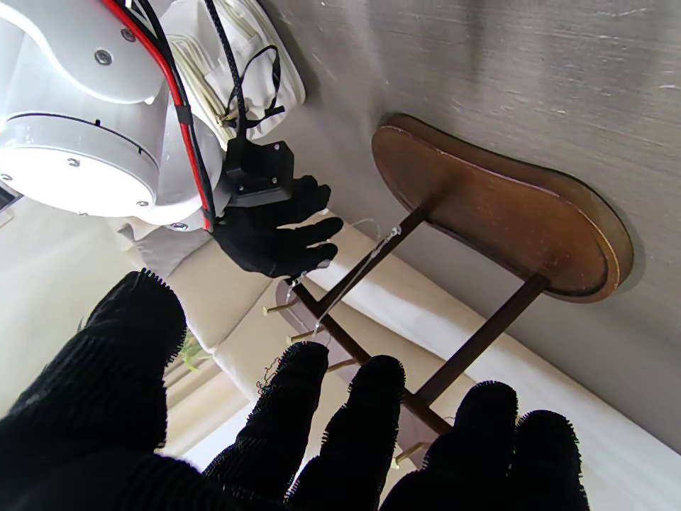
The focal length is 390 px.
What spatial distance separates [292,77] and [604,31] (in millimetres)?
297

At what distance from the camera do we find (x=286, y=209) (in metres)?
0.379

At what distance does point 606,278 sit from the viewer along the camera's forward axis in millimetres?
262

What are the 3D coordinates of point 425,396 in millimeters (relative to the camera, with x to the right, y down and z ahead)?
(67, 112, 310)

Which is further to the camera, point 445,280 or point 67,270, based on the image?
point 67,270

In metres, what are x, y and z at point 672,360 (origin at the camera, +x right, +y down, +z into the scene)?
(0.234, 0.074, 0.285)

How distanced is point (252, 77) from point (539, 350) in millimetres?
426

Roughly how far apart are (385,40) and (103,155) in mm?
205

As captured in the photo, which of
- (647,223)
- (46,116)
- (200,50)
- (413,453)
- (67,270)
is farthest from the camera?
(67,270)

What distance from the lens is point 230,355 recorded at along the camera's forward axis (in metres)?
0.506

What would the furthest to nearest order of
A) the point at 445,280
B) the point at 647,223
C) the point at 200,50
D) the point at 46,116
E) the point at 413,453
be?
the point at 445,280 > the point at 200,50 > the point at 413,453 > the point at 647,223 > the point at 46,116

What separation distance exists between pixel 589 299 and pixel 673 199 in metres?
0.109

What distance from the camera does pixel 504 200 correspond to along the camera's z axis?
289mm

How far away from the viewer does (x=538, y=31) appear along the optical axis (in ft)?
0.632

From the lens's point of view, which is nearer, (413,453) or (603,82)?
(603,82)

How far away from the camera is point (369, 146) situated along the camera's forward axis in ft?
1.389

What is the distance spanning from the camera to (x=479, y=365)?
0.469 meters

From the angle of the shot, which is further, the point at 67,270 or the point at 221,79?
the point at 67,270

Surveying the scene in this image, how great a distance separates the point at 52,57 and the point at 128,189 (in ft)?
0.214

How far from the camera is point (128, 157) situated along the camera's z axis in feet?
0.625

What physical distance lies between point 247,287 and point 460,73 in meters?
0.421

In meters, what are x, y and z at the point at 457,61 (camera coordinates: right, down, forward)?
(0.070, -0.117, 0.244)

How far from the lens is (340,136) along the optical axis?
0.461 metres
